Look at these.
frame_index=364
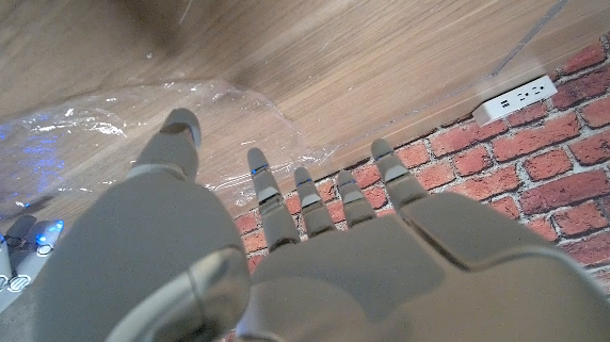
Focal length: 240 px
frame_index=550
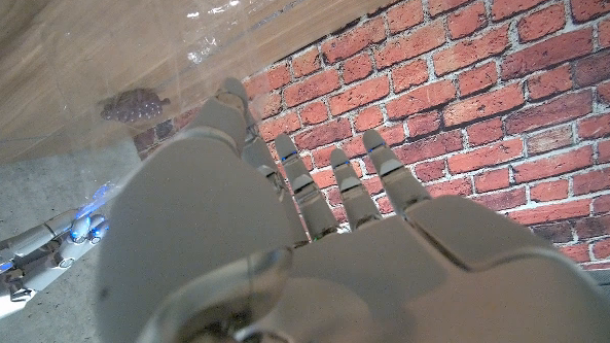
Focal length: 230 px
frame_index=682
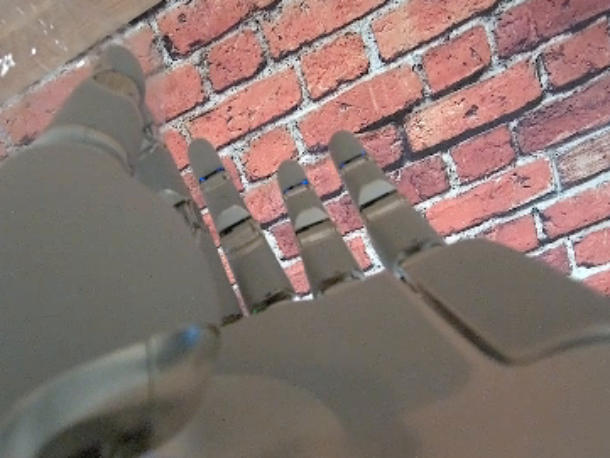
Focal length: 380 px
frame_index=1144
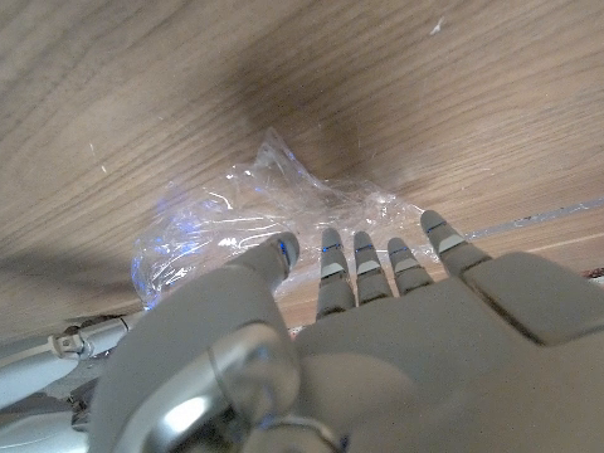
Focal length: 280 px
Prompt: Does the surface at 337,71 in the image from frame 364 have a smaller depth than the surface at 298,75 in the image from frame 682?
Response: yes

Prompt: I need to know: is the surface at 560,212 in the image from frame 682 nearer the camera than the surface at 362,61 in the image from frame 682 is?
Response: no

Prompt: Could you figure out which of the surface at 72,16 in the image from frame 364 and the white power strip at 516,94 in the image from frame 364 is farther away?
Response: white power strip at 516,94 in the image from frame 364

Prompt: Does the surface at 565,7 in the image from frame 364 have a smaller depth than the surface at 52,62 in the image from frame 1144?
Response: no

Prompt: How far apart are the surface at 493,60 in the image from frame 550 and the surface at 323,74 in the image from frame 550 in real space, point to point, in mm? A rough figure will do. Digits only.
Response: 442

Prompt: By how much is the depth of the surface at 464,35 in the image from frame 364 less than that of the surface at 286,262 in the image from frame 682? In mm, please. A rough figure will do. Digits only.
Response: 362

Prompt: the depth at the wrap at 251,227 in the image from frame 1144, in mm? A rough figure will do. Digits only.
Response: 221

